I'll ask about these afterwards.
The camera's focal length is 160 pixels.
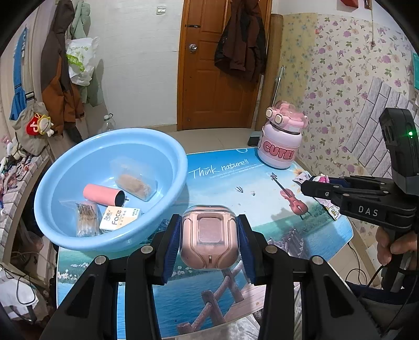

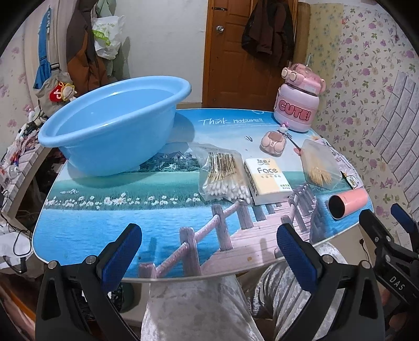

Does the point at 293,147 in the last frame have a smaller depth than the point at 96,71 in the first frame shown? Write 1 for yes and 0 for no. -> 1
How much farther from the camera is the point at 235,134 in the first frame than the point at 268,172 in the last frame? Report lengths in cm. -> 153.0 centimetres
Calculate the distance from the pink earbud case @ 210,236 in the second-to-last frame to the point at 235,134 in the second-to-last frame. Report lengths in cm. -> about 172.7 centimetres
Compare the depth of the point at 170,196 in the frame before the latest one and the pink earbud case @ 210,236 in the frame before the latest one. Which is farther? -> the point at 170,196 in the frame before the latest one
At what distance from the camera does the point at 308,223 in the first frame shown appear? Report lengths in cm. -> about 25.7 centimetres
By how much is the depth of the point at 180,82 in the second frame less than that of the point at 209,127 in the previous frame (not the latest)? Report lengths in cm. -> 151.6 centimetres
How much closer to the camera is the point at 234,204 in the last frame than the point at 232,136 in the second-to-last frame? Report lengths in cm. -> 149.9 centimetres
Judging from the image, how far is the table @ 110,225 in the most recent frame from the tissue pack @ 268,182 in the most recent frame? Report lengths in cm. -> about 18.7 centimetres
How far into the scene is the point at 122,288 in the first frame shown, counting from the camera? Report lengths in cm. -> about 15.2 centimetres
